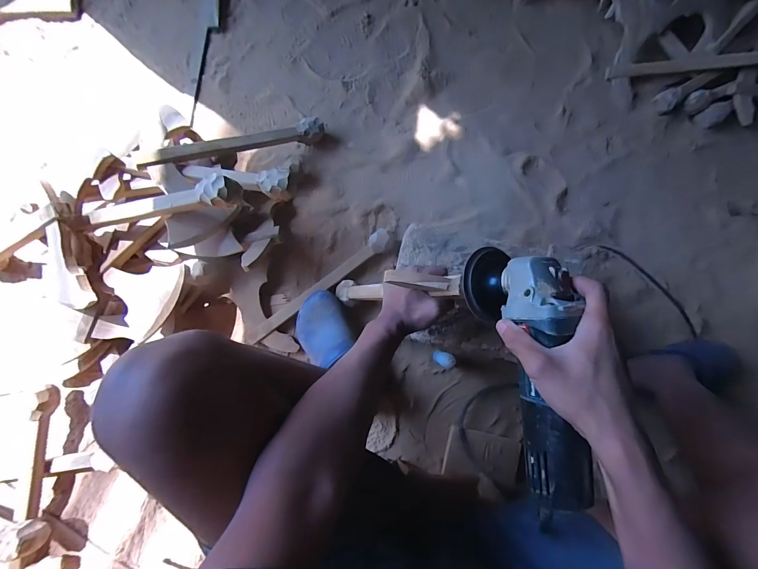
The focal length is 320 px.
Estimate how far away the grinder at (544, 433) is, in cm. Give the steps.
Endpoints: (496, 248), (582, 511)
Actual size ≈ 28.9 cm
Apparent size = sqrt((582 - 496)^2 + (511 - 248)^2) = 277 px
Depth = focal length * actual size / apparent size = 320 * 28.9 / 277 = 33.4 cm
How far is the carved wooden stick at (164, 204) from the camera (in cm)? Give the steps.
Endpoints: (87, 214), (241, 188)
Actual size ≈ 27.8 cm
Apparent size = sqrt((241 - 87)^2 + (214 - 188)^2) = 156 px
Depth = focal length * actual size / apparent size = 320 * 27.8 / 156 = 57.0 cm
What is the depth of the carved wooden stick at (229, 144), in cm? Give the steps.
Endpoints: (137, 166), (324, 128)
Actual size ≈ 39.1 cm
Apparent size = sqrt((324 - 137)^2 + (166 - 128)^2) = 191 px
Depth = focal length * actual size / apparent size = 320 * 39.1 / 191 = 65.5 cm
